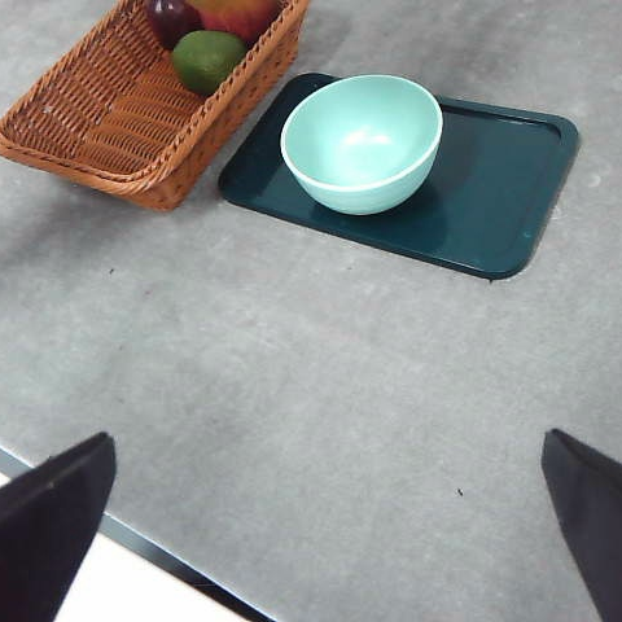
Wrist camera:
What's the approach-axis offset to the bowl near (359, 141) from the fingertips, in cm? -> 39 cm ahead.
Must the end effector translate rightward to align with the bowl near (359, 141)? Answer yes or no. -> yes
